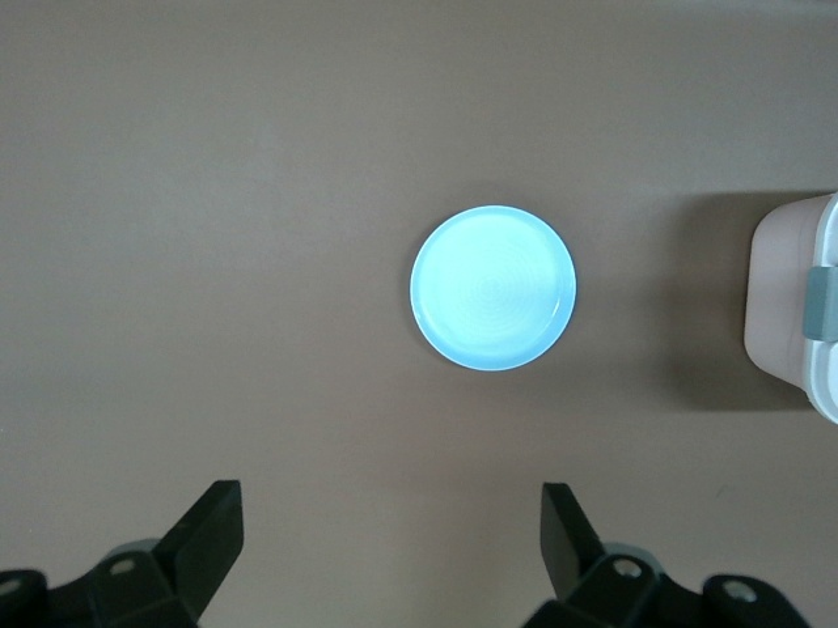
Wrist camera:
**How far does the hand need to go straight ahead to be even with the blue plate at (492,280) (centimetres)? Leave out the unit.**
42.4

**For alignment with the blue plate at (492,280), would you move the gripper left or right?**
right

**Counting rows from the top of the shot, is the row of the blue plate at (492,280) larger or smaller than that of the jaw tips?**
smaller

